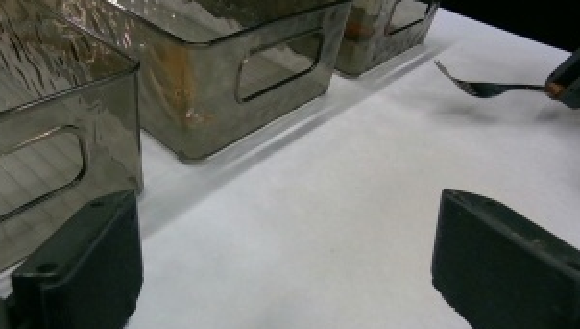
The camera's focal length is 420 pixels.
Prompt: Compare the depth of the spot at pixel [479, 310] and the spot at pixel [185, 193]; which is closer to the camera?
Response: The spot at pixel [479, 310]

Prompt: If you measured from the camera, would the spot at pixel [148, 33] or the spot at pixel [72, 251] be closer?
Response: The spot at pixel [72, 251]

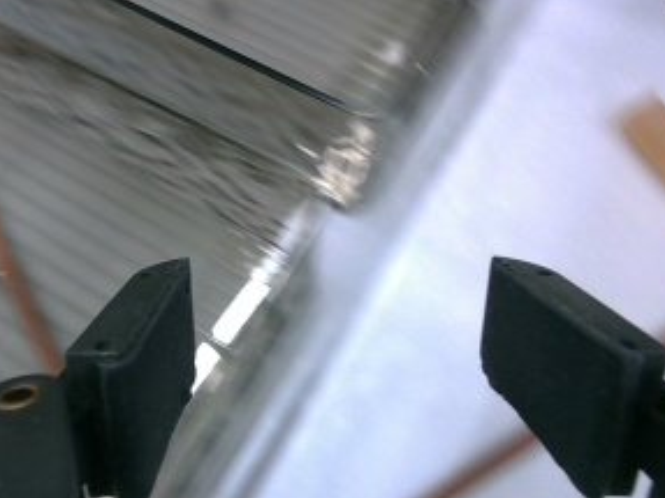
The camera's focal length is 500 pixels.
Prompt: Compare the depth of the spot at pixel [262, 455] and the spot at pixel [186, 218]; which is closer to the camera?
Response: The spot at pixel [262, 455]

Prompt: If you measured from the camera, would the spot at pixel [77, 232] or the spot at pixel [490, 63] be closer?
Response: The spot at pixel [77, 232]

